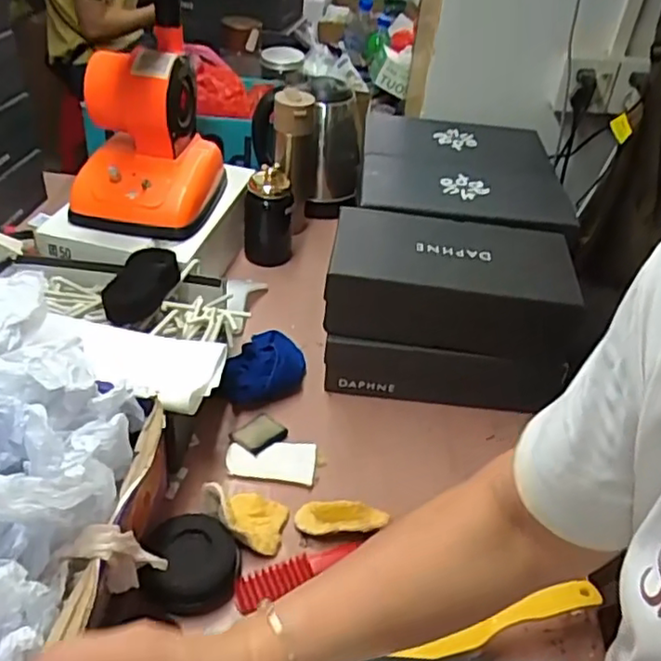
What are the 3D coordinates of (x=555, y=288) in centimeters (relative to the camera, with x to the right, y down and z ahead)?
(25.8, -4.8, 74.1)

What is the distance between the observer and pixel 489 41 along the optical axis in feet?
3.496

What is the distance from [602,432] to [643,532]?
2.00 inches

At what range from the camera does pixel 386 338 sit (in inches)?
31.07

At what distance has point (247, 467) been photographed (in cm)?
74.6

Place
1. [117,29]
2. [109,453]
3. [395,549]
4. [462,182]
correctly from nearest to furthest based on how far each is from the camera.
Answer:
[395,549] → [109,453] → [462,182] → [117,29]

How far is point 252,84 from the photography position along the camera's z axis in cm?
132.1

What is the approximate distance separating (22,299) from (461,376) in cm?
50.9

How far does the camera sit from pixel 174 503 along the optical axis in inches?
27.91

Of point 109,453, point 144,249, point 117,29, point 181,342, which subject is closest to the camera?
point 109,453

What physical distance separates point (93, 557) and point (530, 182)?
80.0 centimetres

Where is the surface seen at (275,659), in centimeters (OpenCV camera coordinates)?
(-3.4, 20.5, 40.4)

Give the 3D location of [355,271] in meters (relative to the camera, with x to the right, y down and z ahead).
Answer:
(0.028, -0.067, 0.741)

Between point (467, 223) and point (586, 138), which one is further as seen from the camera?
point (586, 138)

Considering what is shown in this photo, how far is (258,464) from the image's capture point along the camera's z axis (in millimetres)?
748

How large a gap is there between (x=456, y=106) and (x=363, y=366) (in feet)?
1.821

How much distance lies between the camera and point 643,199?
1.123m

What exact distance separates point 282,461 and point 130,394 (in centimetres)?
21.7

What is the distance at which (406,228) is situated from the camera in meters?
0.824

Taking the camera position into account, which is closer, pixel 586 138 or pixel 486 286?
pixel 486 286

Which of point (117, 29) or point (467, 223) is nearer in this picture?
point (467, 223)

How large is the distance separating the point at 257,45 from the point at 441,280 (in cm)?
98.3

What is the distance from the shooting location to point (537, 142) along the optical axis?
3.700ft
